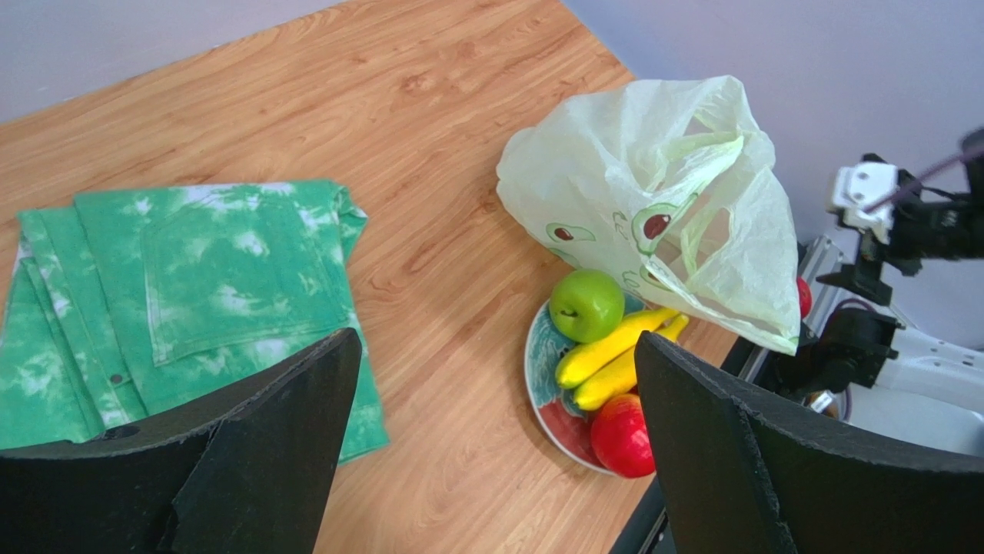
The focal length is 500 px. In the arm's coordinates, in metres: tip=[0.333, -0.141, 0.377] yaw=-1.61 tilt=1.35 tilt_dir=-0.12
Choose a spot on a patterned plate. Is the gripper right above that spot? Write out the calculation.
Patterned plate: at (565, 422)
Spot straight below the gripper: (368, 468)
Offset right in the picture ≈ 0.199 m
Offset up in the picture ≈ 0.055 m
Picture right, in the arm's axes = (cos(yaw), sin(yaw)) = (cos(-1.61), sin(-1.61)) = (-0.039, -0.999)
Picture up, in the arm's axes = (-sin(yaw), cos(yaw)) = (0.999, -0.039)
Move = offset right · picture right + offset up · picture up = 0.199 · (-0.039, -0.999) + 0.055 · (0.999, -0.039) = (0.047, -0.201) m
Target = tip + move = (0.333, -0.141) + (0.047, -0.201) = (0.380, -0.342) m
Distance to move = √(0.047² + (-0.201)²) = 0.206 m
Lined up (within 0.02 m)? 0.206 ≥ 0.02, so no
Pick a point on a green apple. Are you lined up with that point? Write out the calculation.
Green apple: at (586, 297)
Spot straight below the gripper: (368, 468)
Offset right in the picture ≈ 0.191 m
Offset up in the picture ≈ 0.166 m
Picture right, in the arm's axes = (cos(yaw), sin(yaw)) = (cos(-1.61), sin(-1.61)) = (-0.039, -0.999)
Picture up, in the arm's axes = (-sin(yaw), cos(yaw)) = (0.999, -0.039)
Move = offset right · picture right + offset up · picture up = 0.191 · (-0.039, -0.999) + 0.166 · (0.999, -0.039) = (0.158, -0.197) m
Target = tip + move = (0.333, -0.141) + (0.158, -0.197) = (0.491, -0.338) m
Distance to move = √(0.158² + (-0.197)²) = 0.253 m
Lined up (within 0.02 m)? 0.253 ≥ 0.02, so no
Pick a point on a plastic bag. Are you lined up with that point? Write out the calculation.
Plastic bag: at (586, 166)
Spot straight below the gripper: (368, 468)
Offset right in the picture ≈ 0.128 m
Offset up in the picture ≈ 0.220 m
Picture right, in the arm's axes = (cos(yaw), sin(yaw)) = (cos(-1.61), sin(-1.61)) = (-0.039, -0.999)
Picture up, in the arm's axes = (-sin(yaw), cos(yaw)) = (0.999, -0.039)
Move = offset right · picture right + offset up · picture up = 0.128 · (-0.039, -0.999) + 0.220 · (0.999, -0.039) = (0.215, -0.136) m
Target = tip + move = (0.333, -0.141) + (0.215, -0.136) = (0.548, -0.277) m
Distance to move = √(0.215² + (-0.136)²) = 0.254 m
Lined up (within 0.02 m)? 0.254 ≥ 0.02, so no
